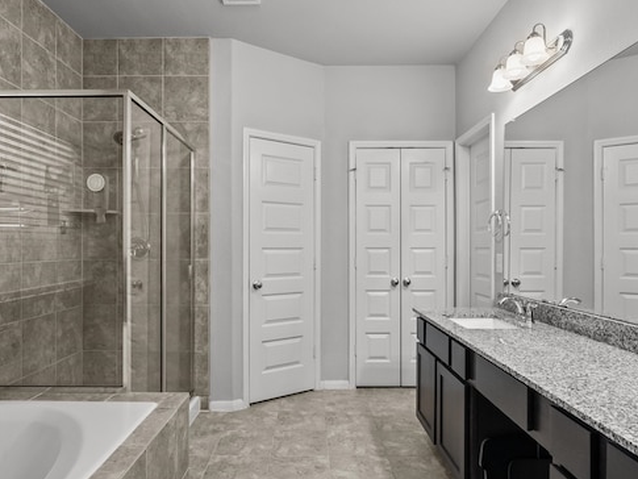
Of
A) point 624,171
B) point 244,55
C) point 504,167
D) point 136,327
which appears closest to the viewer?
point 624,171

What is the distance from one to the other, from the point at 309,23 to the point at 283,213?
1.38 meters

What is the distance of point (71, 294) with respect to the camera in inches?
77.7

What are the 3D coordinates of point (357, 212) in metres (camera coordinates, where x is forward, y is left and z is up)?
(3.62, -0.32, 0.23)

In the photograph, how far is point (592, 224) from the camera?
5.92 feet

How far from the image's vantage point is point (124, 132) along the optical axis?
1954mm

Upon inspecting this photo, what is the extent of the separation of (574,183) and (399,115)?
1983 millimetres

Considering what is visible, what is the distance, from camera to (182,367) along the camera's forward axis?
2.84 metres

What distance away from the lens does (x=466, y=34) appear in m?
3.16

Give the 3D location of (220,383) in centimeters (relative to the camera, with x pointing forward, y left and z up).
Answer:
(313, 74, -108)

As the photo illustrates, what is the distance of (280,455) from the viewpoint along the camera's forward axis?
2.43 metres

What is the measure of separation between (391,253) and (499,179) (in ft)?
3.63

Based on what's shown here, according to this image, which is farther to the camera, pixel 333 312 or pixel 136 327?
pixel 333 312

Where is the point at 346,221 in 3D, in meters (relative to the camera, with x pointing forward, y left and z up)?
(3.64, -0.23, 0.15)

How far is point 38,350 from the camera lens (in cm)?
200

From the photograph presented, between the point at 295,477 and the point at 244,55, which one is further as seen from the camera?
the point at 244,55

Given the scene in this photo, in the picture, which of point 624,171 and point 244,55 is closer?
point 624,171

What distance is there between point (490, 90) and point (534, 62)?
44 centimetres

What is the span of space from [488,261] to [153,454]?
242cm

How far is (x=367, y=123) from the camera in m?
3.67

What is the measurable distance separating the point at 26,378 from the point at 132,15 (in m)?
2.34

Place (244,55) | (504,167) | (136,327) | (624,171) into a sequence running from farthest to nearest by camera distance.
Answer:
(244,55)
(504,167)
(136,327)
(624,171)

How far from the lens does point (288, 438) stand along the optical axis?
266 centimetres
